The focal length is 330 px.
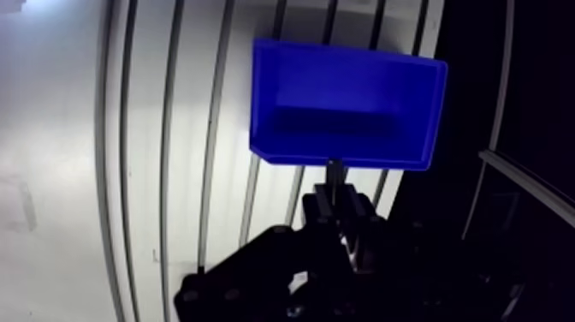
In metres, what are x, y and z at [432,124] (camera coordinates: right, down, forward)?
(0.143, -0.036, 0.274)

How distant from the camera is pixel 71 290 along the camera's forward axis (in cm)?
40.6

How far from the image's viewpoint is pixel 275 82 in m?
0.314

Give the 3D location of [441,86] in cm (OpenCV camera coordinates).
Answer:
(14.7, -6.9, 25.9)

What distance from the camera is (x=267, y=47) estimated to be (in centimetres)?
25.1

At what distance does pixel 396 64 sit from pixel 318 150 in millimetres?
128

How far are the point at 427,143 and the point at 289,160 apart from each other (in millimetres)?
130

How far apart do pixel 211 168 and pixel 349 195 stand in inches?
8.97

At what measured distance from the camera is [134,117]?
1.070 ft

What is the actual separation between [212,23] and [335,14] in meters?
0.122

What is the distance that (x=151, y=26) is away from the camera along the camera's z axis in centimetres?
29.1

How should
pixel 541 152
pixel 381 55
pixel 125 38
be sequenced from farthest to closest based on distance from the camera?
pixel 541 152 > pixel 125 38 > pixel 381 55

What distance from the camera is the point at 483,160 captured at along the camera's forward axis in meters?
1.434

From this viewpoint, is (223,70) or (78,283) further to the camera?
(78,283)

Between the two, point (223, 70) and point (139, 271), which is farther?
point (139, 271)

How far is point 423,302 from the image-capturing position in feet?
0.255

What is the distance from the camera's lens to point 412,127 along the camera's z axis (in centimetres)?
30.7

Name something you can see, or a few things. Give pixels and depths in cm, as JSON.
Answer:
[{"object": "blue bin", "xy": [346, 98], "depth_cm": 33.0}]
